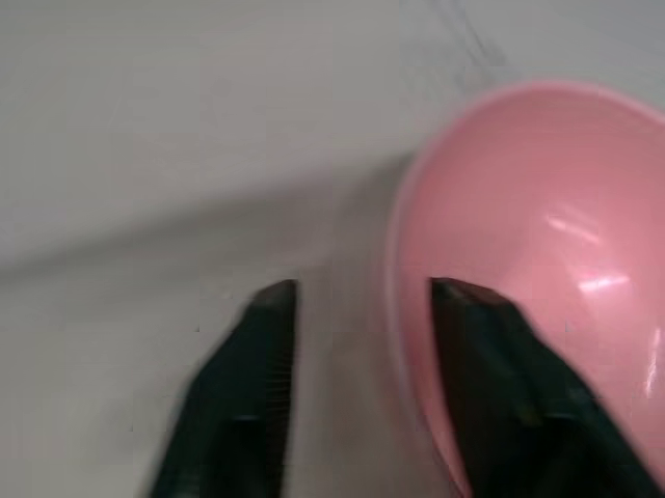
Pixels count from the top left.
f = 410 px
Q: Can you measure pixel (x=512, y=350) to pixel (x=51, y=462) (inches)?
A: Roughly 4.3 inches in a straight line.
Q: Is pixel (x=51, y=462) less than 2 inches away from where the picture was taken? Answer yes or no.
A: No
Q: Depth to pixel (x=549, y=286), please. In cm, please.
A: Maybe 14.2 centimeters.
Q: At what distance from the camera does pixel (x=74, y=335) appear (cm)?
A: Pixel (x=74, y=335) sits about 11.2 centimeters away.
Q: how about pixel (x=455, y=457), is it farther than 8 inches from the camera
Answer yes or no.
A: No
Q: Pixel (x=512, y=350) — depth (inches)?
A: About 2.6 inches.
